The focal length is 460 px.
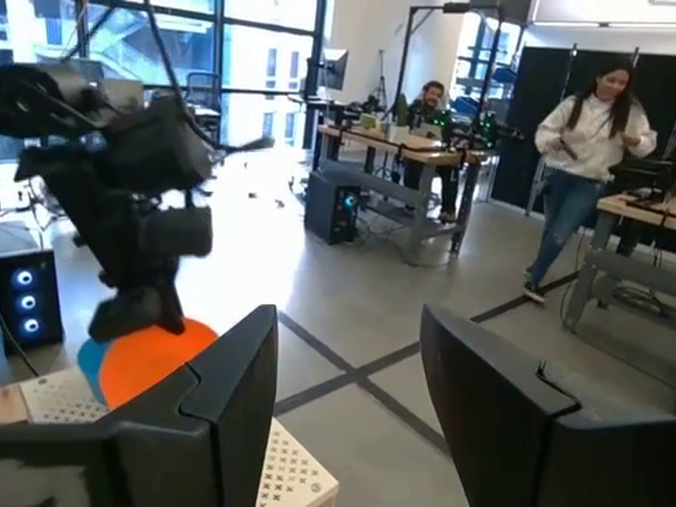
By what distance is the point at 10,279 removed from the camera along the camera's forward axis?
1.879 meters

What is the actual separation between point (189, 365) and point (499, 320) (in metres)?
3.050

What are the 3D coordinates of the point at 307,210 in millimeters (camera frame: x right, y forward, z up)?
(-270, 3961, 372)

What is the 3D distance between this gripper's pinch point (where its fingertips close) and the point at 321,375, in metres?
2.138

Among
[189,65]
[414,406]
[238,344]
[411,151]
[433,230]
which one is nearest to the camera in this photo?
[238,344]

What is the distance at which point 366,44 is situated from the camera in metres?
4.859

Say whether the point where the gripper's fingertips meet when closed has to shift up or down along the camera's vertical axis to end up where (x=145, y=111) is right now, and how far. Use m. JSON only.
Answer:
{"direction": "up", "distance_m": 0.131}

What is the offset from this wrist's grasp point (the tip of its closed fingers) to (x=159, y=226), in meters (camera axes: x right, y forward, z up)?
(-0.167, 0.297, 0.043)

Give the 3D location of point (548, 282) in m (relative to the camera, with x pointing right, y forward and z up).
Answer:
(1.586, 3.541, -0.217)

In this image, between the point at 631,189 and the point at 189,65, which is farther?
the point at 189,65

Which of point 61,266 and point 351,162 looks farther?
point 351,162

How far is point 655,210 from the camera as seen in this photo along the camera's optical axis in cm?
241.3

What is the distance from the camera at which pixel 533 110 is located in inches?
194.54

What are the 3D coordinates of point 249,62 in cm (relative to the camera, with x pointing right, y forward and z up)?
(-99.6, 507.3, 214.3)

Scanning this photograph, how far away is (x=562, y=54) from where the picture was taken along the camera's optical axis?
461.0 centimetres

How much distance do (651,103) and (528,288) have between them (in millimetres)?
2306

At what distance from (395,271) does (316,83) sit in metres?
2.436

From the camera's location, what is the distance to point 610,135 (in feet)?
9.549

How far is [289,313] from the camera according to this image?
105.17 inches

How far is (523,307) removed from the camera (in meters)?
3.122

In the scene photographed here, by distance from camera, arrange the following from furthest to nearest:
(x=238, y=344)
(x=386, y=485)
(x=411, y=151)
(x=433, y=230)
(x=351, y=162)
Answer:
(x=351, y=162) > (x=433, y=230) > (x=411, y=151) > (x=386, y=485) > (x=238, y=344)

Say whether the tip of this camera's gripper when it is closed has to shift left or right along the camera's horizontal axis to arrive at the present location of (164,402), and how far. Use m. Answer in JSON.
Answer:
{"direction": "left", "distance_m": 0.029}

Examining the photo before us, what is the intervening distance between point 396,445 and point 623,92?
2.581 m

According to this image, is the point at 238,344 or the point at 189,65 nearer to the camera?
the point at 238,344

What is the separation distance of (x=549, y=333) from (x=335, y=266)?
145.7 cm

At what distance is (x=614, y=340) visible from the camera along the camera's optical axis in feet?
9.373

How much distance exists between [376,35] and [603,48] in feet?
7.103
